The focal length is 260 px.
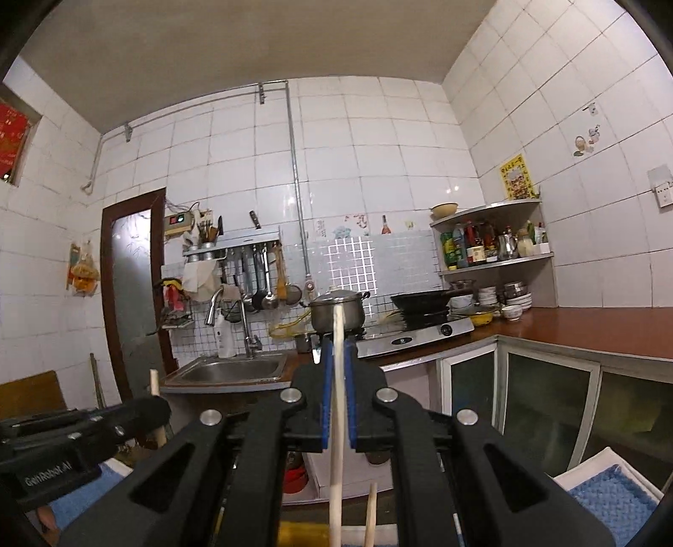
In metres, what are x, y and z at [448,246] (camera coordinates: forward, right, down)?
(1.523, 0.703, -0.174)

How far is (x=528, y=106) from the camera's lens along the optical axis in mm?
984

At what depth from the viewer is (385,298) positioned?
4.993 feet

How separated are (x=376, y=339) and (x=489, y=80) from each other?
1.88 m

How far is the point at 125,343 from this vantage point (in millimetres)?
1343

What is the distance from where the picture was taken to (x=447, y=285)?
61.67 inches

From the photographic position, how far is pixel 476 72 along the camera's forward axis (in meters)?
1.29

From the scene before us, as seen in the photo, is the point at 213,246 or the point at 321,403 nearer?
the point at 321,403

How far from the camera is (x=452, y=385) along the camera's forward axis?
3.070 feet

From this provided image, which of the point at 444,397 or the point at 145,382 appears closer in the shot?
the point at 444,397

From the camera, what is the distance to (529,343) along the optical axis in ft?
2.49

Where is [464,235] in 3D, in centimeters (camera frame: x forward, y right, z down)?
(141.5, 76.3, -22.7)

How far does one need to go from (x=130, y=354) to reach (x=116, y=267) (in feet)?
2.07

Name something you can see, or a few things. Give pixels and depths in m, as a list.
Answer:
- corner shelf (497, 263): 1.204 m

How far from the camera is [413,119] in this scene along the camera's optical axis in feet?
5.53

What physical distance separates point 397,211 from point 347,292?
0.73 metres

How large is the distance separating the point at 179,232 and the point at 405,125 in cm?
173.1
